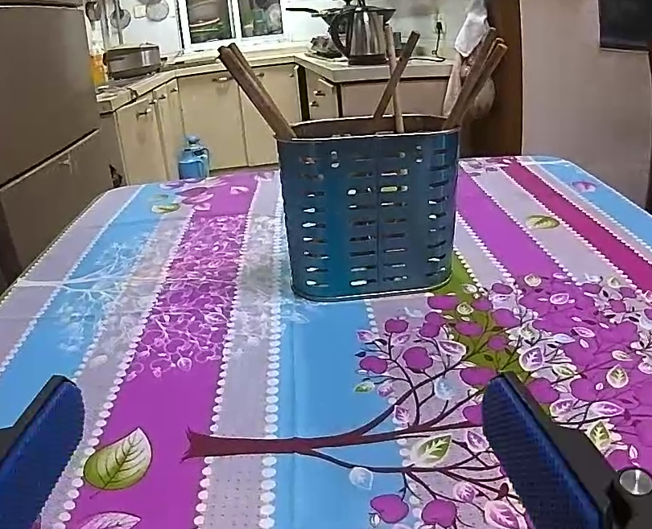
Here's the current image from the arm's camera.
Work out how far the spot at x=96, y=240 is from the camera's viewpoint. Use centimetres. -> Somewhere near 57.5 centimetres.
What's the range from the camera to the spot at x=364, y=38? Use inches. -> Roughly 69.0 inches from the viewpoint.
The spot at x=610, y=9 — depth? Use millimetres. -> Approximately 1451 millimetres.
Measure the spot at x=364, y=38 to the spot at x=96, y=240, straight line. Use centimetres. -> That's roughly 151.0 centimetres.
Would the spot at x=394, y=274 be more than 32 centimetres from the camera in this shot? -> yes
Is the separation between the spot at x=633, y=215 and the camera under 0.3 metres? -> no
